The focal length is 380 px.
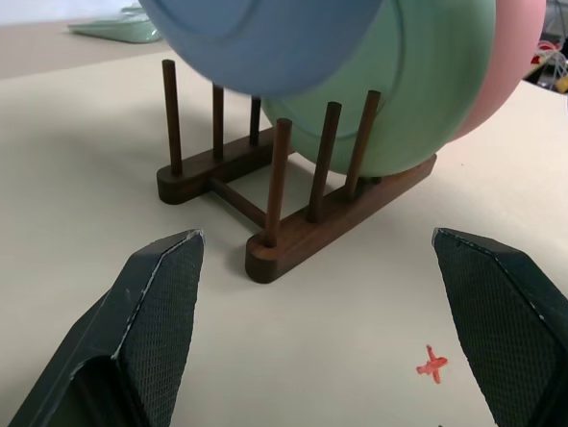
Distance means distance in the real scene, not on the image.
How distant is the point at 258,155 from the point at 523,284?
0.256 meters

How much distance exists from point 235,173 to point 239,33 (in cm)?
13.8

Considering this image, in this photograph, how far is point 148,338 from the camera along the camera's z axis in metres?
0.066

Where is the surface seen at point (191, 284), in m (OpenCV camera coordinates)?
(-0.023, 0.017, 0.093)

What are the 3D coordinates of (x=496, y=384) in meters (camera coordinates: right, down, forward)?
(0.042, 0.034, 0.075)

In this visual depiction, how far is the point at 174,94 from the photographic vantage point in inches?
9.18

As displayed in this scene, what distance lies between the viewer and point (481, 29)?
0.609ft

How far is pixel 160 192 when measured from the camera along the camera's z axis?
0.265m

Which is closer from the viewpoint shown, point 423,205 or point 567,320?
point 567,320

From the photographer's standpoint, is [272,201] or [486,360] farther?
[272,201]

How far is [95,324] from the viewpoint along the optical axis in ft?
0.199

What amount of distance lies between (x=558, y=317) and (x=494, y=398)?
0.98 inches

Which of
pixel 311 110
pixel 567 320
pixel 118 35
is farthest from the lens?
pixel 118 35

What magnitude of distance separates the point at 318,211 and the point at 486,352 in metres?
0.167

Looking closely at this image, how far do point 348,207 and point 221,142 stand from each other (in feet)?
0.346

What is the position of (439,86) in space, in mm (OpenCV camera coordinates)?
(85, -70, 204)

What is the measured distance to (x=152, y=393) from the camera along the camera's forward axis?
66 mm

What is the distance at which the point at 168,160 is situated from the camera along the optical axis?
1.006 feet

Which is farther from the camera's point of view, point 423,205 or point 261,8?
point 423,205

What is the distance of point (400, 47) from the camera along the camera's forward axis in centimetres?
20.4

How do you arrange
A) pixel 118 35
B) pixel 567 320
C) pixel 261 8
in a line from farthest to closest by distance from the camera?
pixel 118 35, pixel 261 8, pixel 567 320

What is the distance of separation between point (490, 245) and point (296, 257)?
15.5 centimetres

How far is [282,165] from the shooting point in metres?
0.187
